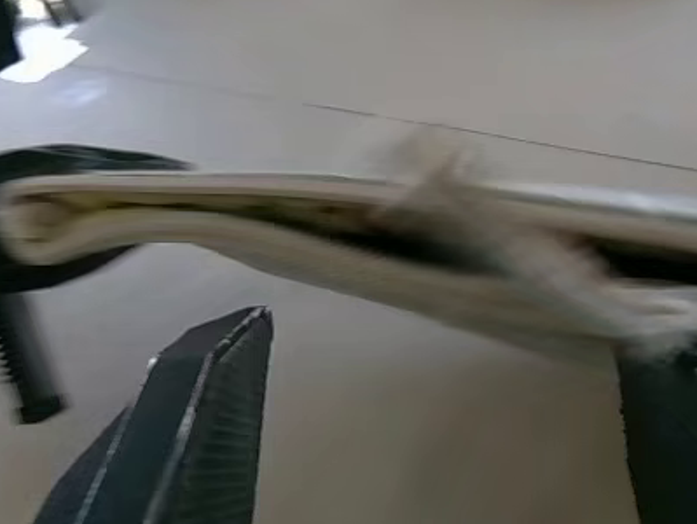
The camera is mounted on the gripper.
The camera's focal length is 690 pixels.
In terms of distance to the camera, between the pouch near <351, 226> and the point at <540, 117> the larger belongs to the point at <540, 117>.
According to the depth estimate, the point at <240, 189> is twelve centimetres from the camera.
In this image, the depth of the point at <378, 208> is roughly ten centimetres.
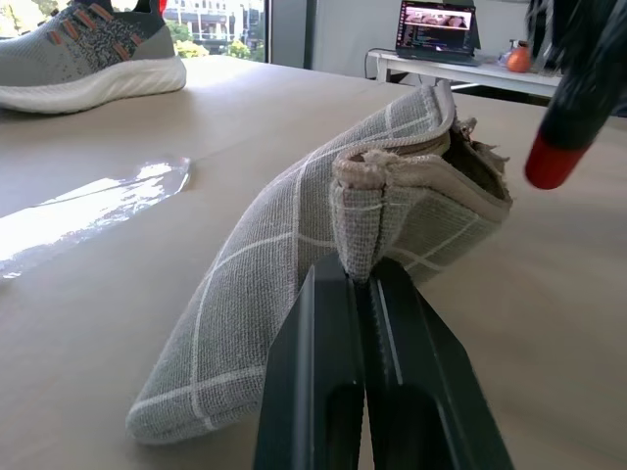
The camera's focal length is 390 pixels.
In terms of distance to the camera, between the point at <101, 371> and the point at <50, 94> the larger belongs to the point at <50, 94>.
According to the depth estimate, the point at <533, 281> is eighteen centimetres from the camera.
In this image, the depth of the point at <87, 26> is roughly thirty-seven centimetres.
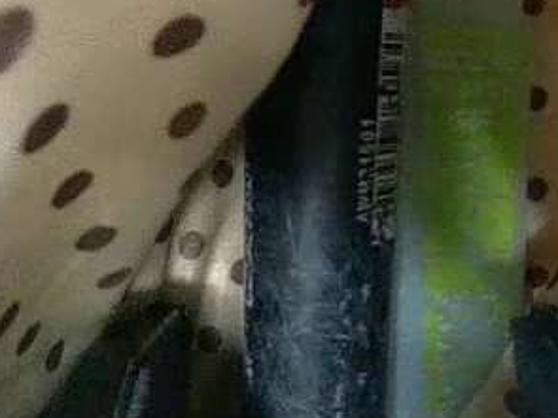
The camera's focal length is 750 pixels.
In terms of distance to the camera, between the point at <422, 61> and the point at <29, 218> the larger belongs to the point at <422, 61>.
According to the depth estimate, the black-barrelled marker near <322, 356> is nine centimetres from the camera.
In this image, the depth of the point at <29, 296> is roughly seven centimetres.
